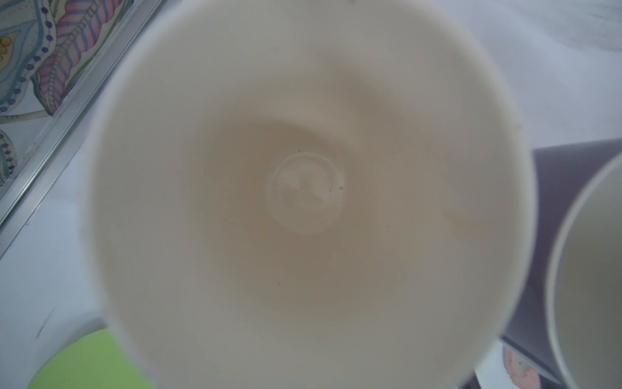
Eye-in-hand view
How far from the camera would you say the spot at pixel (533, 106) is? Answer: I'd estimate 0.160 meters.
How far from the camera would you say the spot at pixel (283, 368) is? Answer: I'd estimate 0.061 meters.
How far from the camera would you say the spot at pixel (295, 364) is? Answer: I'd estimate 0.062 meters.
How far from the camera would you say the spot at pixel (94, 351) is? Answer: I'd estimate 0.137 meters.
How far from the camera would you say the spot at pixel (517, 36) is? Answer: I'd estimate 0.157 meters.
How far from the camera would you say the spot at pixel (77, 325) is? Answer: I'd estimate 0.142 meters.
